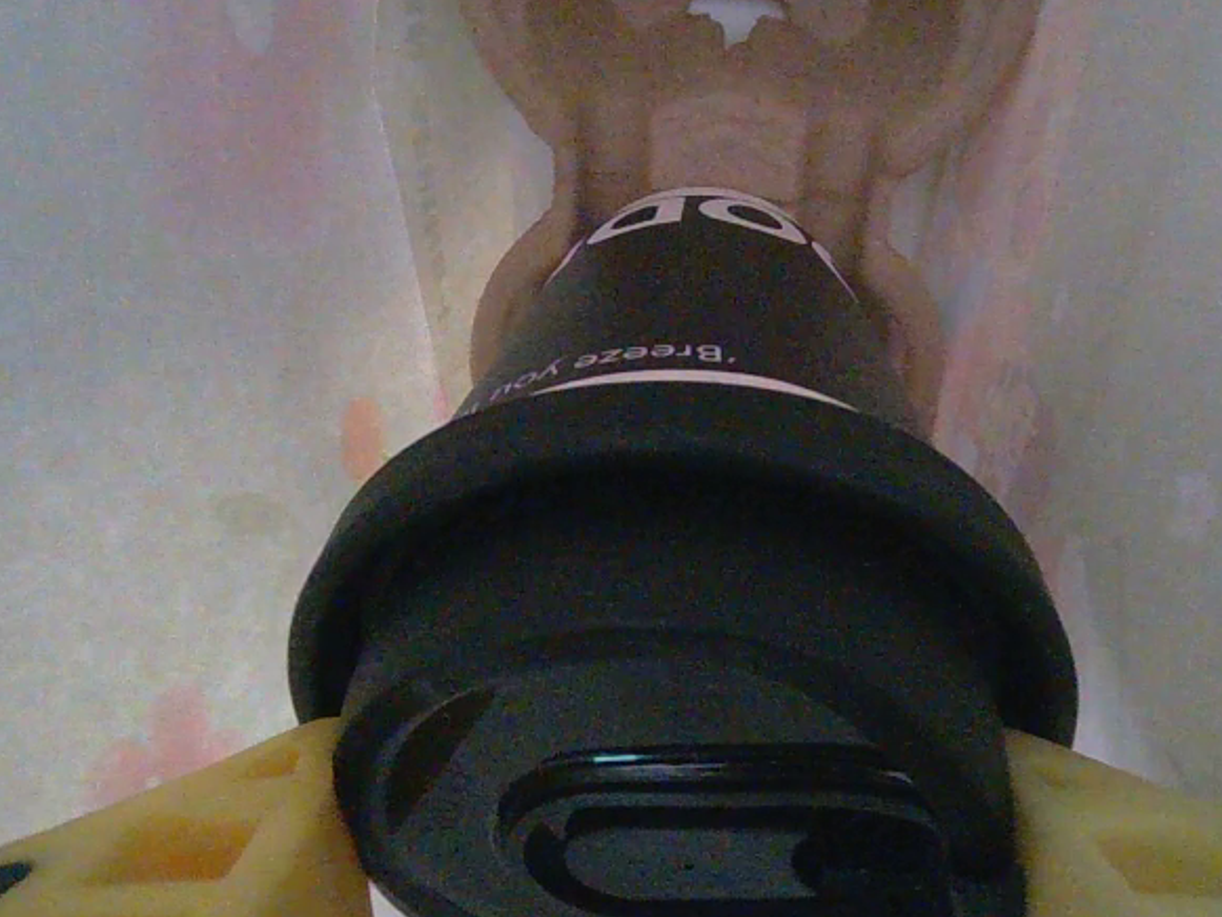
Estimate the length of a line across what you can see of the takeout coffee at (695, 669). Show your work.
Real span ≈ 7.6 cm
Opposite edges: (379, 888), (971, 479)
Span in pixels = √((971 − 379)² + (888 − 479)²) = 720 px
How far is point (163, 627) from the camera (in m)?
0.29
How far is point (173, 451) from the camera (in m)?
0.25
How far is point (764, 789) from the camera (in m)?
0.08
